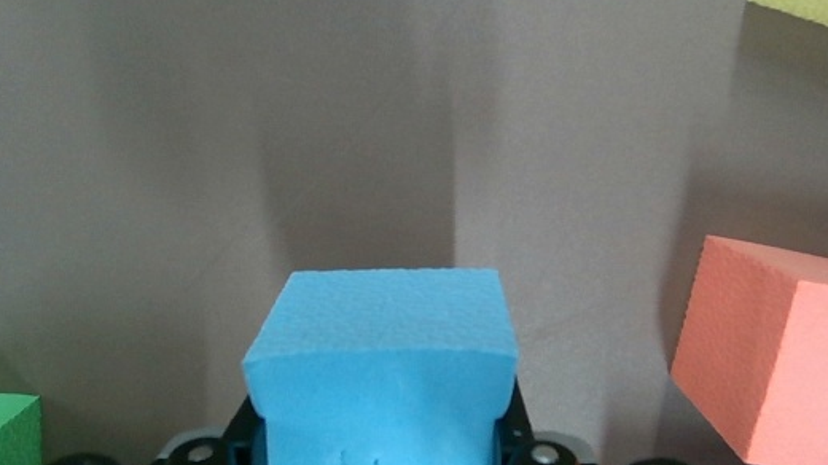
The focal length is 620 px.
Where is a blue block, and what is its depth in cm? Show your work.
Position in the image: (381, 370)
Edges: (263, 417), (499, 417)
Size in the image = 499 - 263 = 236 px
True size ≈ 5.0 cm
Distance from the camera = focal length * true size / size in the image = 620 * 5.0 / 236 = 13.1 cm
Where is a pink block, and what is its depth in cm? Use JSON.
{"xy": [801, 359], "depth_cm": 18.1}
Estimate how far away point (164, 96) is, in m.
0.227
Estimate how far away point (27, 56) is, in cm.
22.5
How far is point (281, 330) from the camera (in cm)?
13.5
